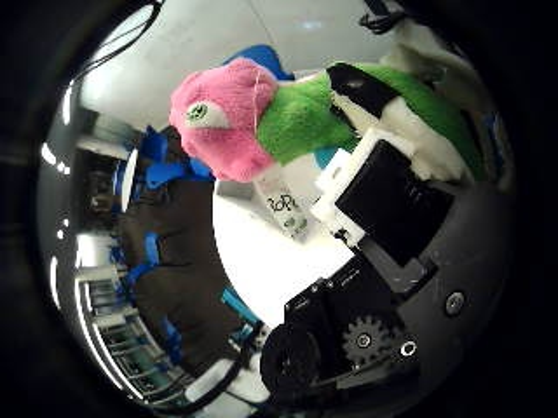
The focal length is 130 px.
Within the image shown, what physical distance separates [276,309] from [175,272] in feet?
7.99

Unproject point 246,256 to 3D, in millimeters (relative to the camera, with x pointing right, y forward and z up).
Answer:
(-103, 426, -175)

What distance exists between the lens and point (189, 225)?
1.73 m

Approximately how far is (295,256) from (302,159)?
28.0 cm

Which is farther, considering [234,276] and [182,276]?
[182,276]

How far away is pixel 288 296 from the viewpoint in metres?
0.36

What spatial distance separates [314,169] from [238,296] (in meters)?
0.61

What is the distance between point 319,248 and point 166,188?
280.7 centimetres

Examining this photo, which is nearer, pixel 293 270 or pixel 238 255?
pixel 293 270

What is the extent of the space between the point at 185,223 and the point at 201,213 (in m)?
0.41

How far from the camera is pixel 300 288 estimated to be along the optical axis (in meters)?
0.35

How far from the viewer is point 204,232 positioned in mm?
1615

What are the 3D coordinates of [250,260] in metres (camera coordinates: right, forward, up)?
(-0.090, 0.421, -0.186)

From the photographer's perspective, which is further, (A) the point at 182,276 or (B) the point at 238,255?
(A) the point at 182,276

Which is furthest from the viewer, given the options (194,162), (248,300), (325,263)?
(194,162)

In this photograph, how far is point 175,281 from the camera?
5.830 feet

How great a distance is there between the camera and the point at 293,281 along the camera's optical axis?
0.36 m

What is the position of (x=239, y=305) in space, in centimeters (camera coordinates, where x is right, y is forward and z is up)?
(-16.7, 48.7, -45.1)

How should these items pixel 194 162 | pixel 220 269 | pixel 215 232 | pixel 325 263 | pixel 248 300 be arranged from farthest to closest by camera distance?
pixel 220 269
pixel 194 162
pixel 215 232
pixel 248 300
pixel 325 263

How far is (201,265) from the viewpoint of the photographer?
1591 mm

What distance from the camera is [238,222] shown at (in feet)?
1.48

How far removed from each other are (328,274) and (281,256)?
149 millimetres

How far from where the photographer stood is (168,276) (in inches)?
73.06
